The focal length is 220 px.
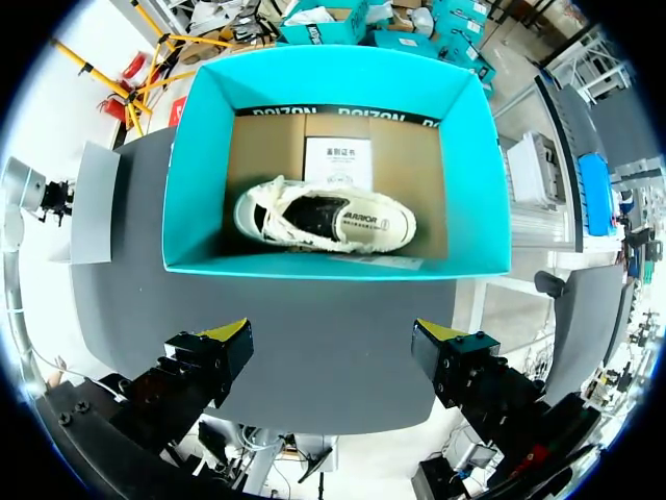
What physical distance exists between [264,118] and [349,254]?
289 mm

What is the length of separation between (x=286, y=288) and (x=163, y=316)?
0.966ft

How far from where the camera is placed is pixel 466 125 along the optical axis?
0.25m

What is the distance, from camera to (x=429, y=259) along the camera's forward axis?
0.33m

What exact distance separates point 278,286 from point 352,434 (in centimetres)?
37.6

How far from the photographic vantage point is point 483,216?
0.25m

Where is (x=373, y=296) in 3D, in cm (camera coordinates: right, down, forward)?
(6.2, 8.0, 35.0)

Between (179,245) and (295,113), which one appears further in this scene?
(295,113)

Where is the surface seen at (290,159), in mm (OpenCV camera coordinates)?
(-74, -147, 345)

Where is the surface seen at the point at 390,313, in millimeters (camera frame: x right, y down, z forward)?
(94, 110, 351)

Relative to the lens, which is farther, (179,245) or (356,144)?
(356,144)

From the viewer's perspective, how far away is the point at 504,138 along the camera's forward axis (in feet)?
3.10

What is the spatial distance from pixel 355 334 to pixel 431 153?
0.35 metres

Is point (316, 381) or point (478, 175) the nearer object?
point (478, 175)

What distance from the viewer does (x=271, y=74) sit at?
237mm

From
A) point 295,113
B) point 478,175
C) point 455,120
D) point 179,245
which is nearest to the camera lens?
point 179,245

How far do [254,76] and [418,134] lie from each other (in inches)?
11.65

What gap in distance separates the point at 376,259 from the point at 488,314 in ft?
4.00

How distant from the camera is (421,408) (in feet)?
1.17

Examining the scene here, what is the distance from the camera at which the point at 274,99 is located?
0.30 metres

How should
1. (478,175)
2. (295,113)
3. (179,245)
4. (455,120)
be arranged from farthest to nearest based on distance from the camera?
(295,113)
(455,120)
(478,175)
(179,245)

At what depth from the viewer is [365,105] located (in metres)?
0.31

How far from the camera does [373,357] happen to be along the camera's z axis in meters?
0.35
